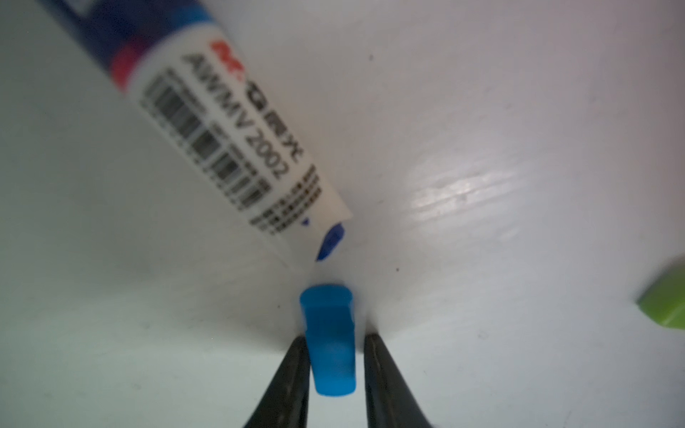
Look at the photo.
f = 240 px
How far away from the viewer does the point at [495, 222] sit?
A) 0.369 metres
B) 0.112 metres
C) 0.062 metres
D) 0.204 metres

C

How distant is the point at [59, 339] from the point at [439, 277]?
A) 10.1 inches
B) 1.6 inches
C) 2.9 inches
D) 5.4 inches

D

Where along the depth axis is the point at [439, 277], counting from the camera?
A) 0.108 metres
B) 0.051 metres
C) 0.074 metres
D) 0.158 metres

C

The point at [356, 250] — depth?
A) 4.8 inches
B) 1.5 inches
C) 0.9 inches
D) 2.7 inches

D

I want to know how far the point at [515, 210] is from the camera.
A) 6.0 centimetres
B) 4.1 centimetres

A

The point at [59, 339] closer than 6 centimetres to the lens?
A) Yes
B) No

B

